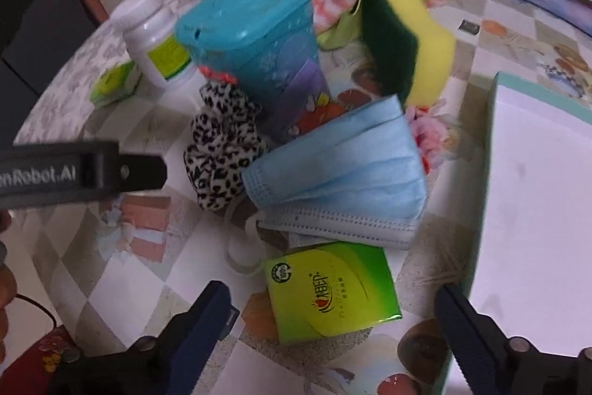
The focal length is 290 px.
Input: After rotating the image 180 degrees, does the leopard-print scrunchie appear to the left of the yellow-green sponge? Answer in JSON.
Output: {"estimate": "no"}
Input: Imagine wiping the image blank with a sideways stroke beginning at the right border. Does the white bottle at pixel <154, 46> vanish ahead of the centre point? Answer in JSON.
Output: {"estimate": "no"}
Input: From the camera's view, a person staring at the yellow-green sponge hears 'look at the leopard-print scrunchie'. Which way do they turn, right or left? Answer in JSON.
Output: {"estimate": "left"}
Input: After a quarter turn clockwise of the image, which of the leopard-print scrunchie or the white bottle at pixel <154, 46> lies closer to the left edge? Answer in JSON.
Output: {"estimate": "the leopard-print scrunchie"}
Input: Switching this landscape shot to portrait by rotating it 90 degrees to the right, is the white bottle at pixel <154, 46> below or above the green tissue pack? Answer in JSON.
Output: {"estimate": "above"}
